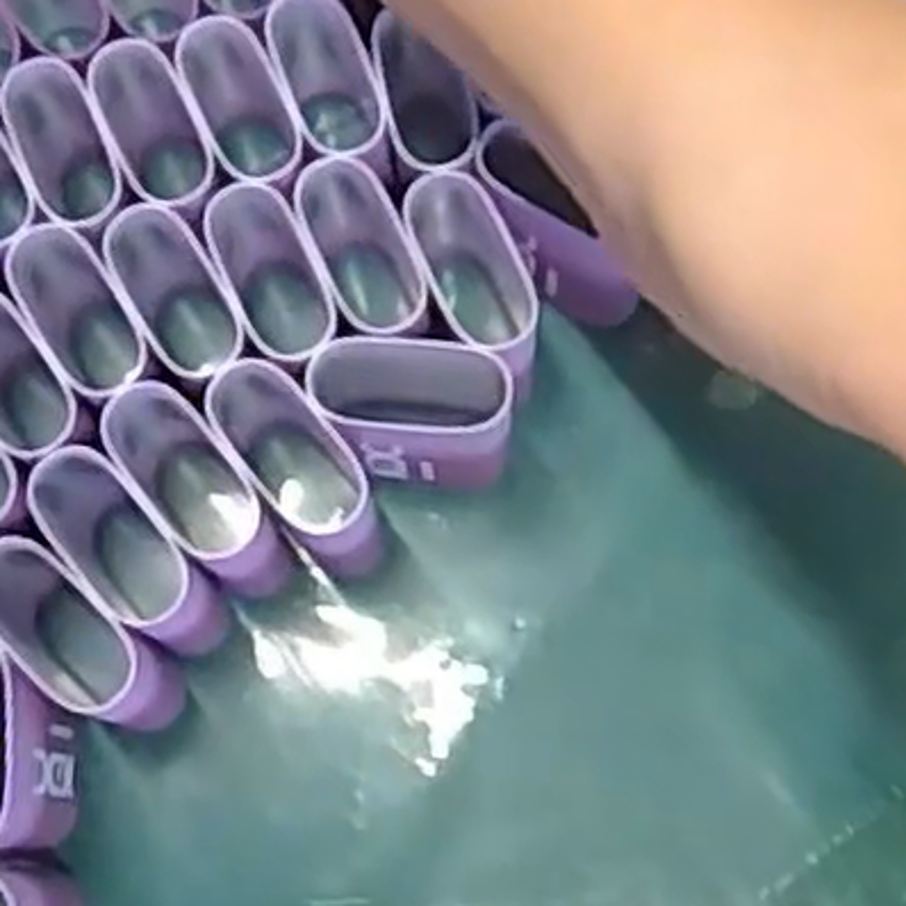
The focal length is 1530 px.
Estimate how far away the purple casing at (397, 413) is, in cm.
27.7
